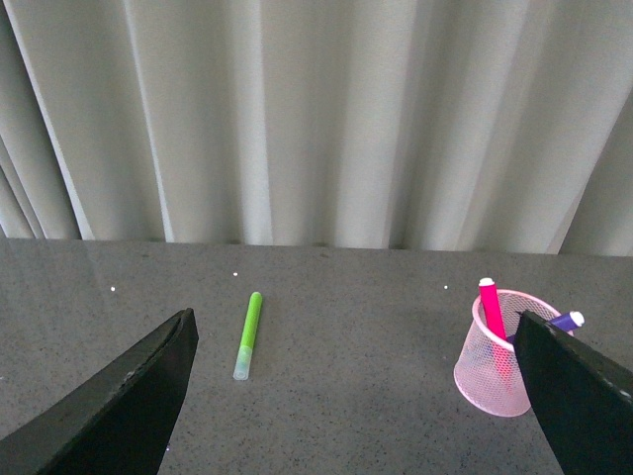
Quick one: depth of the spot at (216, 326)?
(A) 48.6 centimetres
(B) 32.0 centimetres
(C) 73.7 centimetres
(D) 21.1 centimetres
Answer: A
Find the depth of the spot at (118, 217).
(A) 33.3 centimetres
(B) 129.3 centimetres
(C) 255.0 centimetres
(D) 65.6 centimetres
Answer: D
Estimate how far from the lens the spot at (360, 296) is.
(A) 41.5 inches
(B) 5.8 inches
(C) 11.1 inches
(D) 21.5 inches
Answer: D
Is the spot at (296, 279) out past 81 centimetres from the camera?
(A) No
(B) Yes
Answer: A
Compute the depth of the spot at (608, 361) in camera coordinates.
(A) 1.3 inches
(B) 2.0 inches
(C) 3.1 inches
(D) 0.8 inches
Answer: C
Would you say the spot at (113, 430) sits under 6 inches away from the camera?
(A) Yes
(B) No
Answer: A
